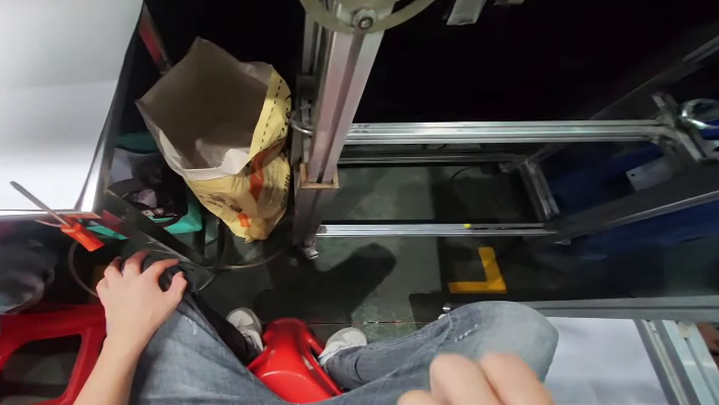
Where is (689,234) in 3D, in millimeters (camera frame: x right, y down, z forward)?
(1015, 154, 1351)

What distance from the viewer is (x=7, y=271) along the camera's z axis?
0.483m

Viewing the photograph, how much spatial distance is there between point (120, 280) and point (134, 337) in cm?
10.4

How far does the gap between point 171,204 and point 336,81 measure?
736 millimetres

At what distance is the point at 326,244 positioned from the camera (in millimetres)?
1115

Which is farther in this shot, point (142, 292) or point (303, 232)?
point (303, 232)

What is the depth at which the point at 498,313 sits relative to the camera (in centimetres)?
48.3

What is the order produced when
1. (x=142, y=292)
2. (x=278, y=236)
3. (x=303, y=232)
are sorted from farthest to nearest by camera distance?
(x=278, y=236) → (x=303, y=232) → (x=142, y=292)

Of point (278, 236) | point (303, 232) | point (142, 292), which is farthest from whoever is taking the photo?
point (278, 236)

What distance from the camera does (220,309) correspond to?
963mm

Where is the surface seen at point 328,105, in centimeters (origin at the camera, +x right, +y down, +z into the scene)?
(-3.7, -13.9, 37.0)

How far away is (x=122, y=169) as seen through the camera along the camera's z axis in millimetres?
915

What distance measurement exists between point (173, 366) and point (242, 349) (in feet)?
0.912

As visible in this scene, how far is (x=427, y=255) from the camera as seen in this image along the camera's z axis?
3.869ft

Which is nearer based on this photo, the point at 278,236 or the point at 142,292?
the point at 142,292

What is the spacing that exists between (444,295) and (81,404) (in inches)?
41.87

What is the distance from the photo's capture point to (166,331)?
1.158 ft

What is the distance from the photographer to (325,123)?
40.1cm

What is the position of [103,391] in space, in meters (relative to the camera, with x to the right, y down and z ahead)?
(-0.267, 0.269, 0.258)

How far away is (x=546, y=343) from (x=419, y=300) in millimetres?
681

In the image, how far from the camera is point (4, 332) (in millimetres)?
520

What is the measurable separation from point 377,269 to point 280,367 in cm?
66.5
